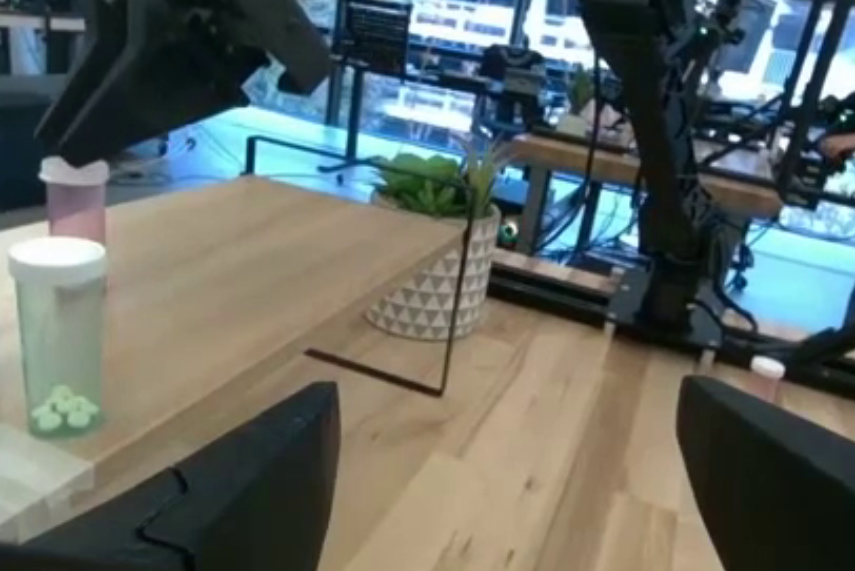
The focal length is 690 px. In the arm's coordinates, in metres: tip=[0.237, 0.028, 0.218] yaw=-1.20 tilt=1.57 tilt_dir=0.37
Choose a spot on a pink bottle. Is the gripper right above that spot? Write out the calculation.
Pink bottle: pixel (74, 201)
Spot straight below the gripper: below the image
Error right in the image: about -0.170 m
Error up in the image: about 0.202 m
Image right, in the arm's axes = (cos(yaw), sin(yaw)) = (cos(-1.20), sin(-1.20)) = (0.362, -0.932)
Image up, in the arm's axes = (-sin(yaw), cos(yaw)) = (0.932, 0.362)
Move = error right * image right + error up * image up = -0.170 * (0.362, -0.932) + 0.202 * (0.932, 0.362) = (0.127, 0.232) m
Goal = tip + move = (0.237, 0.028) + (0.127, 0.232) = (0.364, 0.260) m
Distance to move = sqrt(0.127^2 + 0.232^2) = 0.264 m
Lined up (within 0.02 m)? 0.264 >= 0.02, so no
